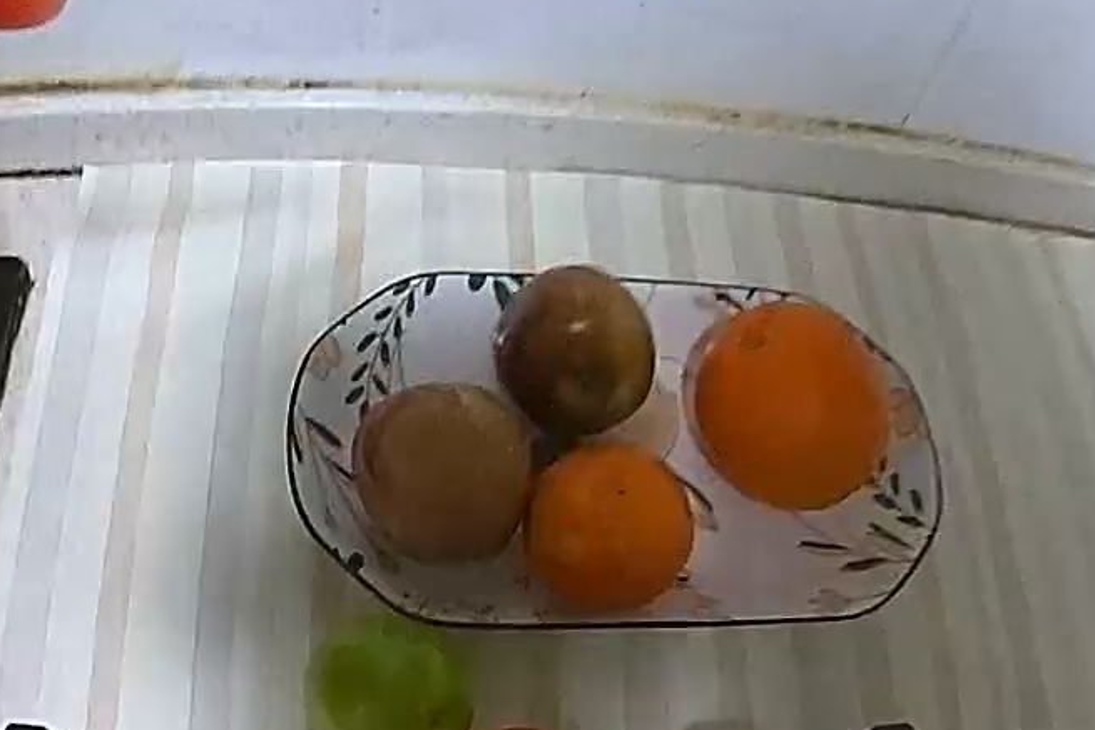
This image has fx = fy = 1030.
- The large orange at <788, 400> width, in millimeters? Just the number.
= 90
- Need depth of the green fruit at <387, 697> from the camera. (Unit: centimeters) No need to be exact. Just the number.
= 33
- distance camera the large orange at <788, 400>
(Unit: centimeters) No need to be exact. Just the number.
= 37
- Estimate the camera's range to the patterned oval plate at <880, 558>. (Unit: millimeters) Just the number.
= 402
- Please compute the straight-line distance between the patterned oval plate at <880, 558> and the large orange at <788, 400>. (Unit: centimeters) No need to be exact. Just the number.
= 9
